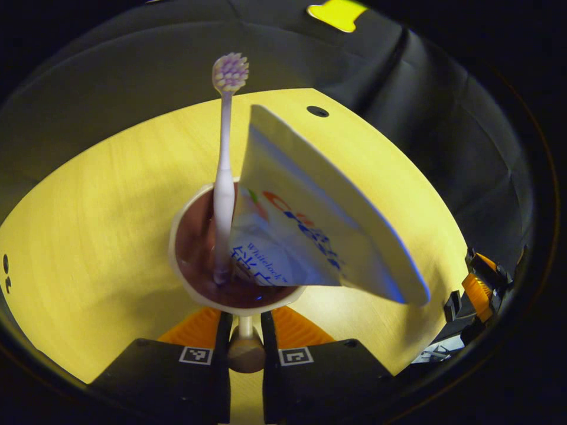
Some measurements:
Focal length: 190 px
How much further from the camera does the surface at (147, 198) appear to be than the surface at (221, 187)? Use a full sentence.
Answer:
Seen from the camera, the surface at (147, 198) lies further off than the surface at (221, 187) by about 96 mm.
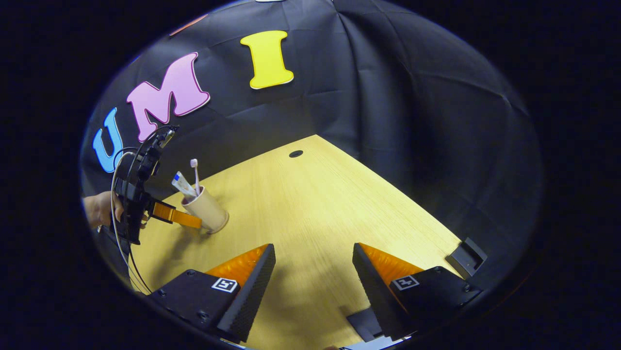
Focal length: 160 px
How much further from the camera does the surface at (287, 100) appear to be than the surface at (267, 216)? Use a full sentence.
Answer:
Seen from the camera, the surface at (287, 100) lies further off than the surface at (267, 216) by about 209 mm.
